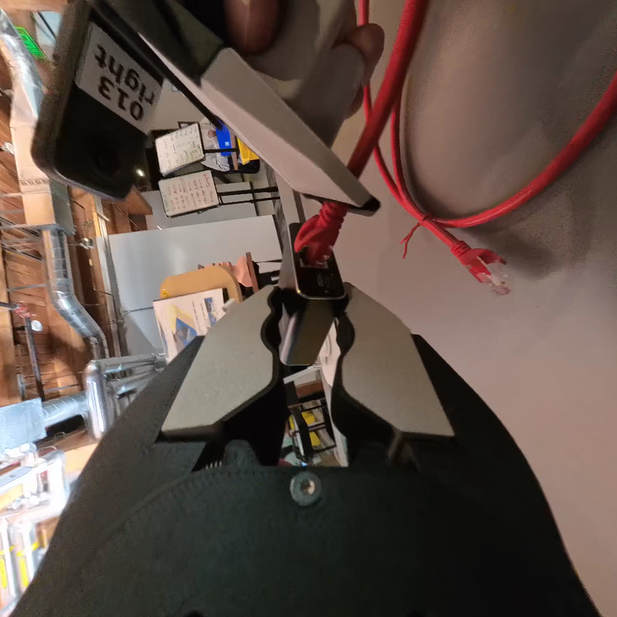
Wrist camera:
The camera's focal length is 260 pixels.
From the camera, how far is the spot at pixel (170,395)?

approximately 7.1 centimeters

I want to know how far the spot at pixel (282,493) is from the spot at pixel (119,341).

approximately 492.3 centimeters

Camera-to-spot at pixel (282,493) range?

approximately 4.8 centimeters

